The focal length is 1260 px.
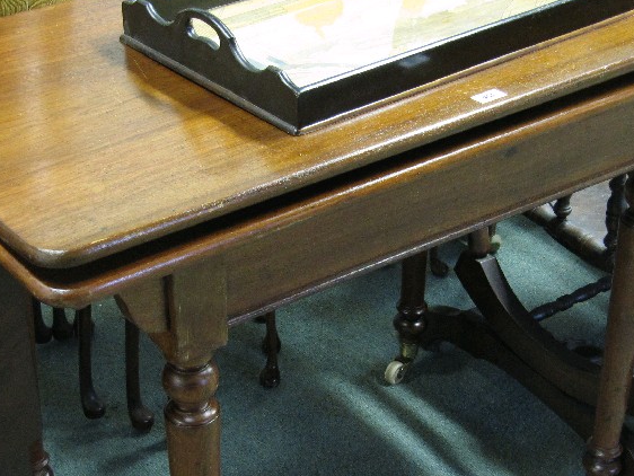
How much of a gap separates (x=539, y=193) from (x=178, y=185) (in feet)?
1.77

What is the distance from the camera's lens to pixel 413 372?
2.45 meters

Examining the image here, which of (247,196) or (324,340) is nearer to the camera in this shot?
(247,196)

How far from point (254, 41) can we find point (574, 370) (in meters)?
0.94

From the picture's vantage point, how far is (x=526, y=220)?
289 cm

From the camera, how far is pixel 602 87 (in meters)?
1.57

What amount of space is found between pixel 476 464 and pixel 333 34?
3.19 feet

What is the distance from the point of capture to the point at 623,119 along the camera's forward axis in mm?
1636

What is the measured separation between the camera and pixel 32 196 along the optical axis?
1.25m

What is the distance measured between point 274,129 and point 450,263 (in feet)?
4.81

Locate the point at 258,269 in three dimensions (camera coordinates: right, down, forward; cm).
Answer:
(-6, 3, 137)

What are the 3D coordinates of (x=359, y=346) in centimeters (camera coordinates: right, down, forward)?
(8, 22, 251)

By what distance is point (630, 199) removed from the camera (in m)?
1.78

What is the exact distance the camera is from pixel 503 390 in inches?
94.7

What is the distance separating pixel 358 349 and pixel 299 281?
1.10 meters

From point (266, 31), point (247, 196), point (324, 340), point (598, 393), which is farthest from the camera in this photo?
point (324, 340)

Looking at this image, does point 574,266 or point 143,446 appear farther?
point 574,266

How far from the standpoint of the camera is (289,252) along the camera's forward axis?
4.55 ft

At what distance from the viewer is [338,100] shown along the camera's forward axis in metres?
1.38

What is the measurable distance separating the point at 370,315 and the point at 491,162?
1.12 metres

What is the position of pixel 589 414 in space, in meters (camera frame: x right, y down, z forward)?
(0.47, 0.31, 2.16)

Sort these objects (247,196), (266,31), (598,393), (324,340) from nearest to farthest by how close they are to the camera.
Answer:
1. (247,196)
2. (266,31)
3. (598,393)
4. (324,340)

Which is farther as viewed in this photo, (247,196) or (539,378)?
(539,378)
